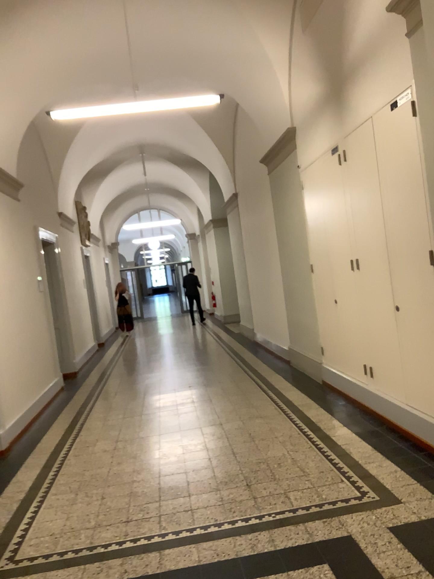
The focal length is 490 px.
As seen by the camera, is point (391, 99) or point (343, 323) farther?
point (343, 323)

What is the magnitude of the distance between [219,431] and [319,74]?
136 inches

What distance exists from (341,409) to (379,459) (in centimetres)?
119

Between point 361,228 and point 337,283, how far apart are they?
0.88m

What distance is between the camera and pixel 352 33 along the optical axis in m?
3.87

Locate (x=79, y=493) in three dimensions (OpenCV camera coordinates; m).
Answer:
(-0.99, 1.47, 3.49)

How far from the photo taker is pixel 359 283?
4.40 meters

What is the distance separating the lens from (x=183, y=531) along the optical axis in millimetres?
2805

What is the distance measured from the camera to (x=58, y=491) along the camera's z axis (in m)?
3.58

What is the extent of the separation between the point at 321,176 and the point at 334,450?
2707 mm

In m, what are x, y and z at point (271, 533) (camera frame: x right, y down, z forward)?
(0.29, 1.34, 2.66)

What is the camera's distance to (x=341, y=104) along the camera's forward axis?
4.27 meters

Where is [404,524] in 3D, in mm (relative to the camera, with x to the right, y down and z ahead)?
(993, 1259, 2596)

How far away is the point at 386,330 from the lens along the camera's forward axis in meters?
3.93

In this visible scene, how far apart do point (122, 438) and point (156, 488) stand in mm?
1258

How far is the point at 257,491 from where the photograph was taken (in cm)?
319

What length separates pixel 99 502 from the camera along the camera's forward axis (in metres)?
3.31

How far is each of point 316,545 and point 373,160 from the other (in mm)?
2735

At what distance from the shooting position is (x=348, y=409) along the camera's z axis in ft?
15.1
